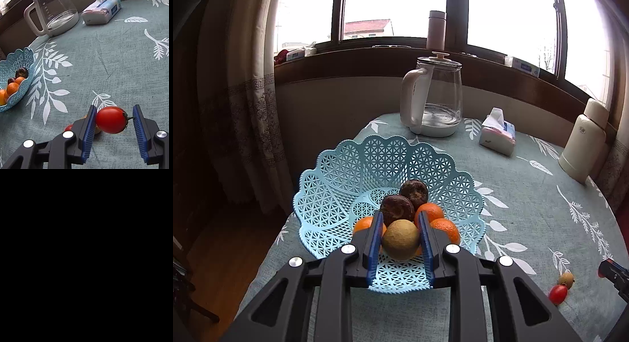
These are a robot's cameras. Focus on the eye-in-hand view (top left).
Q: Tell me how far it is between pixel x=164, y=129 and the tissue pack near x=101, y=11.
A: ~35.7 cm.
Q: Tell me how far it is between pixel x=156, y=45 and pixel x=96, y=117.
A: ~20.5 cm.
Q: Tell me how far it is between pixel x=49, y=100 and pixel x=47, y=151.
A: ~19.9 cm.
